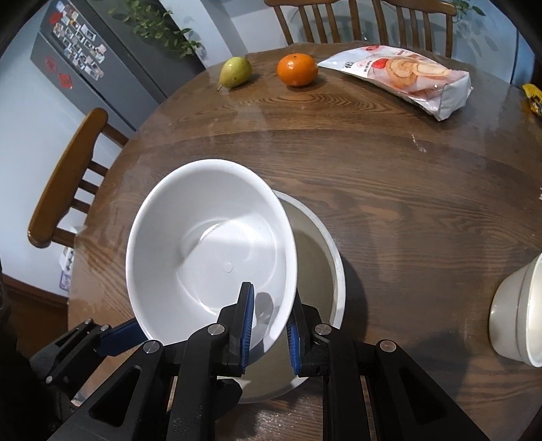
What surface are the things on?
They are on a dark brown wooden table.

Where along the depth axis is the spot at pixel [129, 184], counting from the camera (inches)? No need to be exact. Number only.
13

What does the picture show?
A black gripper holds a white bowl above another white dish on a wooden table, with fruit and a snack bag at the far edge.

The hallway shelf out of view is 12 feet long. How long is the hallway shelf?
The hallway shelf is 12 feet long.

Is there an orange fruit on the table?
Yes, there is.

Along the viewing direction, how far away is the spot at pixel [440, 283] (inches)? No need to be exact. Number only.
5

